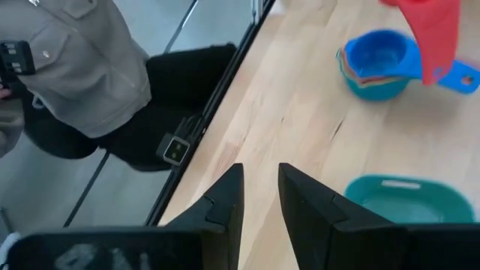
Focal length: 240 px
What's the horizontal offset of the red measuring cup from the tool tip in this view?
(a) 132 mm right (b) 132 mm left
a
What would it take, sideways and vertically, for the arm to point at the teal basket at (410,201)?
(a) 181 mm left and 109 mm down (b) 181 mm right and 109 mm down (c) 181 mm left and 109 mm up (d) 181 mm right and 109 mm up
b
From where this photo was taken, how far away is the teal basket at (410,201)?
(a) 268 mm (b) 153 mm
a
How far must the end effector move forward until its tips are level with the red measuring cup?
(a) 193 mm (b) 53 mm (c) 101 mm (d) 367 mm
c
Find the gripper-frame vertical offset from the pointing axis to the red measuring cup.
(a) 76 mm down (b) 76 mm up
b
